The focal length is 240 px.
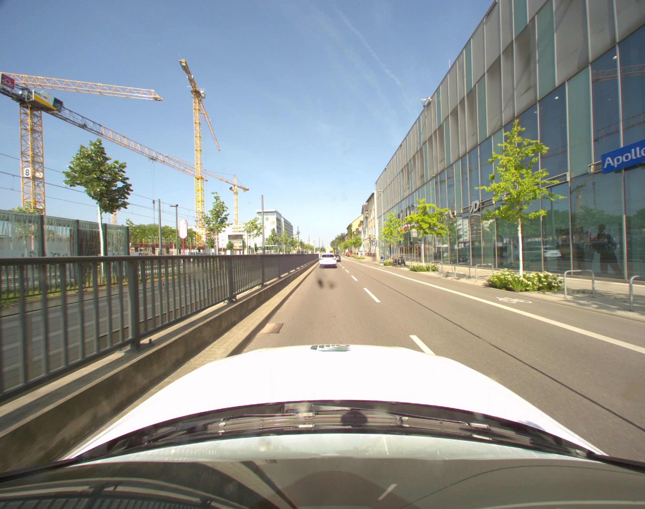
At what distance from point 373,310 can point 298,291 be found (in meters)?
3.95

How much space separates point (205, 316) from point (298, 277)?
969 centimetres

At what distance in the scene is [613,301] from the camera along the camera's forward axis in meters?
6.78

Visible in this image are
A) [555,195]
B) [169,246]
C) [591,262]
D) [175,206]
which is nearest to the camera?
[555,195]

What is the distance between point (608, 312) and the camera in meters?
5.77

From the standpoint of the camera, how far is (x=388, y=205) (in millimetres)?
45130

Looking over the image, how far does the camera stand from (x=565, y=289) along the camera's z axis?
756 centimetres

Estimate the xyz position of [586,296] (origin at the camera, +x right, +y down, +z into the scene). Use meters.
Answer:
(7.99, 1.33, 7.42)

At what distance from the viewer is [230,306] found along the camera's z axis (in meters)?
4.59

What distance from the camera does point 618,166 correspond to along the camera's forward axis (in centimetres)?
907

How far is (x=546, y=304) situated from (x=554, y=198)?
436cm

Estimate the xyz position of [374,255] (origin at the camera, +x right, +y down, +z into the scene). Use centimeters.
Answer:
(1177, 48, 5986)

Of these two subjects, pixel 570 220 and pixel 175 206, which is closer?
pixel 570 220

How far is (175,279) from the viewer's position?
10.7 ft

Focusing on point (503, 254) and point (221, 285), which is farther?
point (503, 254)

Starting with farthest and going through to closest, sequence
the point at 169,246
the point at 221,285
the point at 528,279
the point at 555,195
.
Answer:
1. the point at 169,246
2. the point at 528,279
3. the point at 555,195
4. the point at 221,285

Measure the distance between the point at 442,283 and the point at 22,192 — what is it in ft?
200

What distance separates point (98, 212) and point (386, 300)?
1168cm

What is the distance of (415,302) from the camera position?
7.23m

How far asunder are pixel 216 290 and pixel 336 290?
5.84 m

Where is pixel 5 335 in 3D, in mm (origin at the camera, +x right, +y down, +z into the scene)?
(-2065, 525, 1550)

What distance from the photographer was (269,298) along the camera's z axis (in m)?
7.46

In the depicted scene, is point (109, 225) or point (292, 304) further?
point (109, 225)
